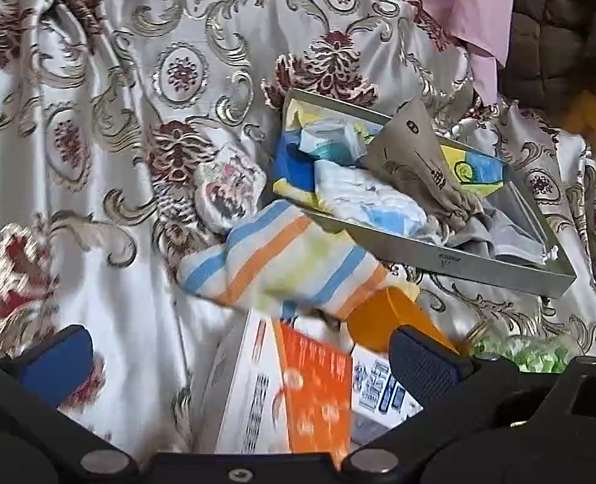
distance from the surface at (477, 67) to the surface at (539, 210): 0.339 m
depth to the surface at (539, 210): 0.560 m
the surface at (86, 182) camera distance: 0.326 m
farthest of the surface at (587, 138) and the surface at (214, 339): the surface at (587, 138)
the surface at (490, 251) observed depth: 0.455 m
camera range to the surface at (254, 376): 0.236 m
